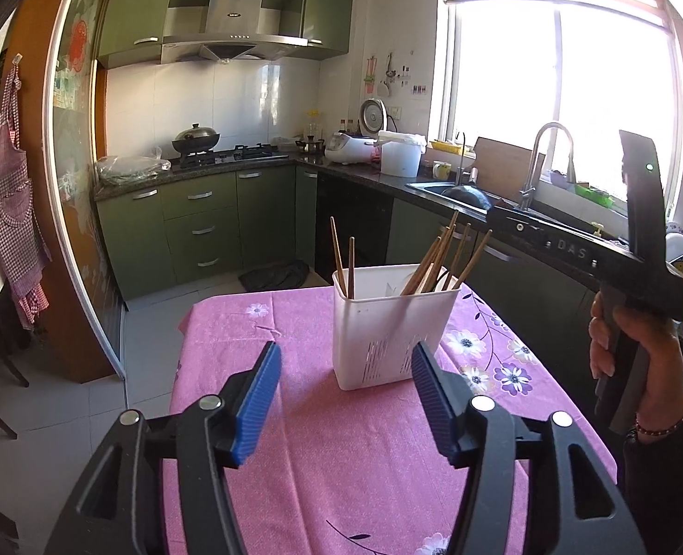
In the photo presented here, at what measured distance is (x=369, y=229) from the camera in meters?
1.299

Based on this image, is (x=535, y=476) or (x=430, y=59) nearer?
(x=535, y=476)

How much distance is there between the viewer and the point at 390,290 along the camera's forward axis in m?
0.349

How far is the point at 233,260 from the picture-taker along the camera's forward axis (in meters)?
1.800

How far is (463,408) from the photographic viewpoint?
0.256 feet

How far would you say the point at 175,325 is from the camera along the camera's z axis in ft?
4.698

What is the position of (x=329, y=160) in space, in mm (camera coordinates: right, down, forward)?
(-75, -697, 1606)

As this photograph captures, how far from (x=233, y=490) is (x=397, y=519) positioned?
0.574 ft

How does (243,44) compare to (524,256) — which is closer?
(524,256)

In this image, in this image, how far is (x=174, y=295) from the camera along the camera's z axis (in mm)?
1659

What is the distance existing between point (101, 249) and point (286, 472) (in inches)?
64.62

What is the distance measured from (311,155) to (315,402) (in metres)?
1.776

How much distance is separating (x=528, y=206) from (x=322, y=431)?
4.132 feet

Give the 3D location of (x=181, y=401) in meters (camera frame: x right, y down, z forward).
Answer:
(-0.215, 0.166, 0.313)

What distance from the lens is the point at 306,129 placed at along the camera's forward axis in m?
2.098

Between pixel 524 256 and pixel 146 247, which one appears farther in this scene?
pixel 146 247

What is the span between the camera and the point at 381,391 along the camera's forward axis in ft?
1.192

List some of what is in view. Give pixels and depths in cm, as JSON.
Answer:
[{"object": "worktop", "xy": [348, 462], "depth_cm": 27.2}]
